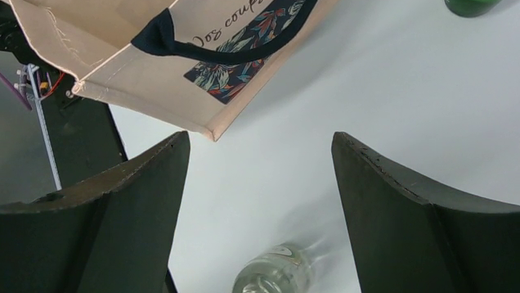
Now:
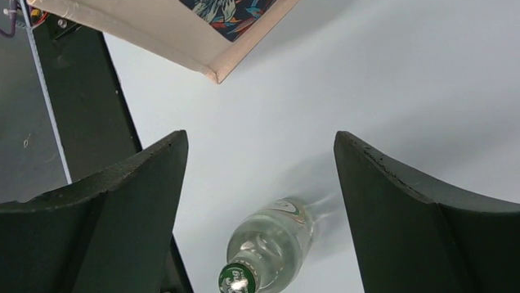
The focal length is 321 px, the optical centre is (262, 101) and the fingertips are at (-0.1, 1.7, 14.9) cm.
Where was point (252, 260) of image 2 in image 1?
out of view
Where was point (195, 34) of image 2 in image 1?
[195, 101]
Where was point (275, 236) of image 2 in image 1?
[274, 278]
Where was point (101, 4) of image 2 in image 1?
[124, 86]
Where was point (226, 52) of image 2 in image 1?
[220, 113]
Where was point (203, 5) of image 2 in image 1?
[203, 77]
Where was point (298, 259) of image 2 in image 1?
out of view
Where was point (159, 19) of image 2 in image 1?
[166, 92]
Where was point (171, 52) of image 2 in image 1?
[175, 118]
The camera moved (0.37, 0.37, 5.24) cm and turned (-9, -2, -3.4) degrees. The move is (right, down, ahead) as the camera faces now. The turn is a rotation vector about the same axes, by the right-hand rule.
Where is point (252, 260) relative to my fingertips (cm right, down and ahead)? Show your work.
Same point in image 1: out of view, so can't triangulate
Estimated depth ~ 23.2 cm
Right of the camera = (x - centre x) * depth / focal length = (252 - 262) * 23.2 / 321 = -0.7 cm
Down from the camera = (y - centre y) * depth / focal length = (260 - 101) * 23.2 / 321 = 11.5 cm
Offset = (right, down, depth) - fingertips = (-0.7, 11.5, 23.2) - (-0.1, 1.7, 14.9) = (-0.6, 9.8, 8.3) cm
Between the fingers? no
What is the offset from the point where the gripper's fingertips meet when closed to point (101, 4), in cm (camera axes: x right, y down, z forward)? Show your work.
Same point in image 1: (124, 86)
Lens distortion: small
With the camera's turn undone = (124, 86) rotated by (9, 2, 3.4) degrees = (137, 27)
Disparity in x = 137 - 101 = 36 px
Pixels from centre = 137 - 262 = -125 px
Depth = (focal length * move right - pixels from centre * move ahead) / disparity = (321 * 0.37 - (-125) * 5.24) / 36 = (118.77 - (-655)) / 36 = 773.77 / 36 = 21.5 cm
Right of the camera = (x - centre x) * depth / focal length = (101 - 262) * 21.5 / 321 = -10.8 cm
Down from the camera = (y - centre y) * depth / focal length = (4 - 101) * 21.5 / 321 = -6.5 cm
Offset = (right, down, depth) - fingertips = (-10.8, -6.5, 21.5) - (-0.1, 1.7, 14.9) = (-10.7, -8.2, 6.6) cm
Between the fingers? no
